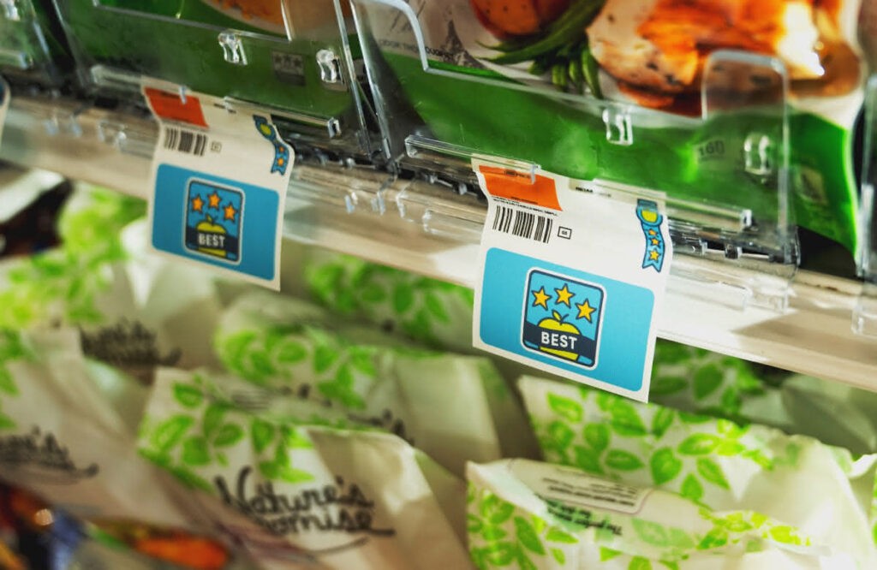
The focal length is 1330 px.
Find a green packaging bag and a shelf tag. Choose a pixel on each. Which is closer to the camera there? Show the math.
Green packaging bag: at (375, 379), depth ≈ 60.8 cm
Shelf tag: at (571, 276), depth ≈ 44.6 cm
Comparison: 44.6 < 60.8
Closer: shelf tag
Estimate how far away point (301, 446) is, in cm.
57.6
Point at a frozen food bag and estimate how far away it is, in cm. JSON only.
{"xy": [624, 526], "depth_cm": 49.3}
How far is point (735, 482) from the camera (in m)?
0.51
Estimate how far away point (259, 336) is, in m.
0.63
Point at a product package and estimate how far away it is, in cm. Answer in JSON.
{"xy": [302, 479], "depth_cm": 57.8}
